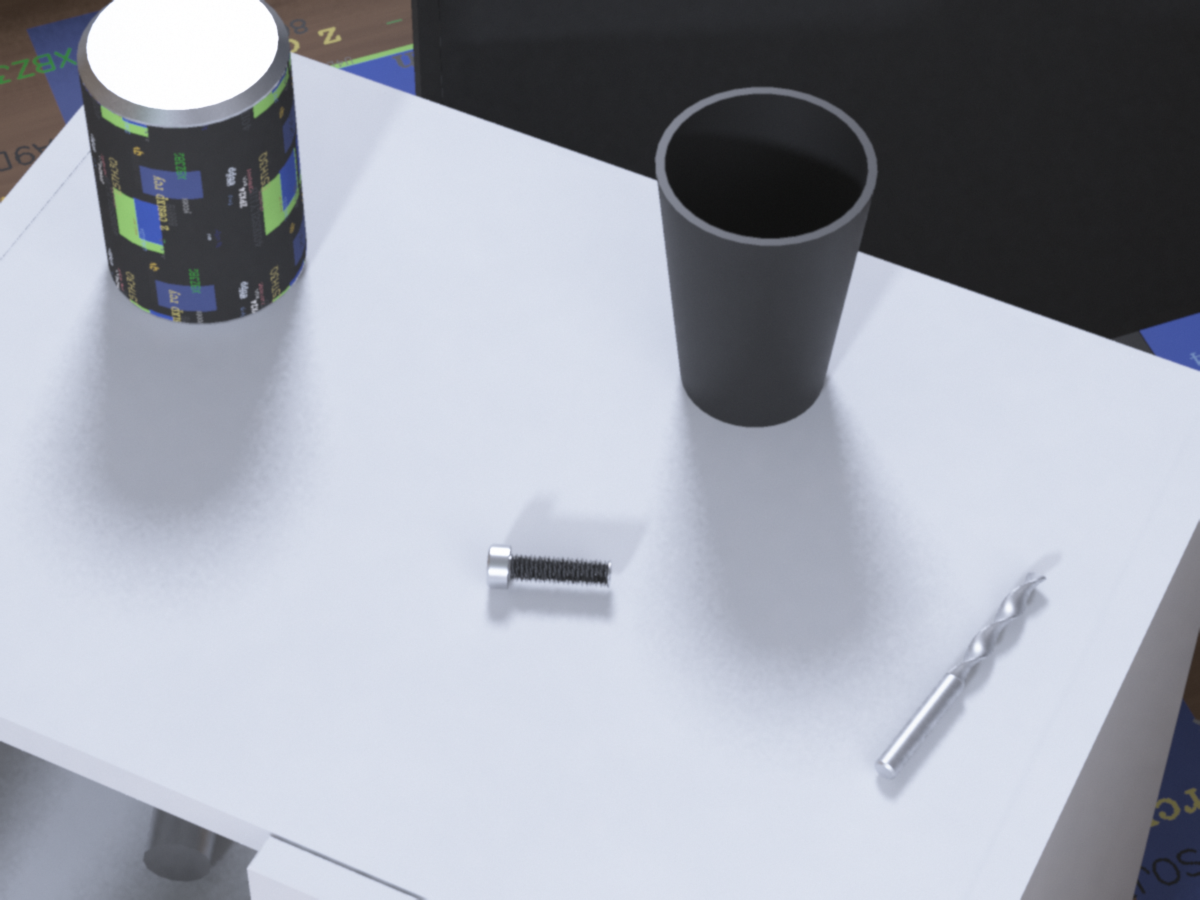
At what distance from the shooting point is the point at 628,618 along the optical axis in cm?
112.9

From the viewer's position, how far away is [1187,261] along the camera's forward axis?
1.64m

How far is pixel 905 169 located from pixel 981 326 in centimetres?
29.9

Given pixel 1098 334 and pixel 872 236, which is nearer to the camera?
pixel 872 236

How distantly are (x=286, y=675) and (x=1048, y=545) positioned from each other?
268 millimetres

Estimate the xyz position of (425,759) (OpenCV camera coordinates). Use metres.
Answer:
(-0.058, 0.102, 1.092)

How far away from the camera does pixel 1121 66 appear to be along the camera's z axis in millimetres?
1508

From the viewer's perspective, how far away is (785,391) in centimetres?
116.9

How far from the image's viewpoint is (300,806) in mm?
1079

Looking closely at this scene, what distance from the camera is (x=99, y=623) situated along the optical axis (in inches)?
44.33

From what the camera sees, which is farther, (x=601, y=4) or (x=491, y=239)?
(x=601, y=4)

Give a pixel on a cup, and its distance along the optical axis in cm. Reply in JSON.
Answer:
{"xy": [756, 288], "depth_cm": 111.5}

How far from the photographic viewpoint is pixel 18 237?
4.070 feet

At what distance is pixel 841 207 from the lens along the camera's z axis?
1.15 metres

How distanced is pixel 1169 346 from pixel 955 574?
673mm

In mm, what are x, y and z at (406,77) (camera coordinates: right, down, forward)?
(-112, -215, 1911)

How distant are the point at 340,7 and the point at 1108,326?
54.0 centimetres
